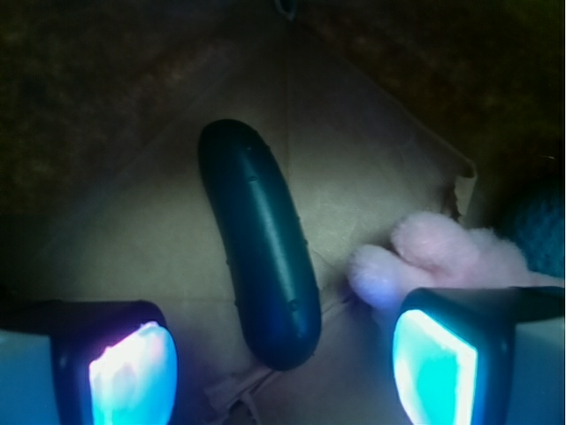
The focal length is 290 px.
How far off is point column 152, row 188 from whoever took this picture? 4.0 inches.
what depth is point column 206, row 193 at 4.0 inches.
Between point column 465, row 49 and point column 286, row 112, what's the distance? 2.4 inches.
What's the straight distance from point column 268, row 52 over to point column 206, row 193? 2.3 inches.
From this vantage point, how far off is point column 286, row 112? 4.2 inches.
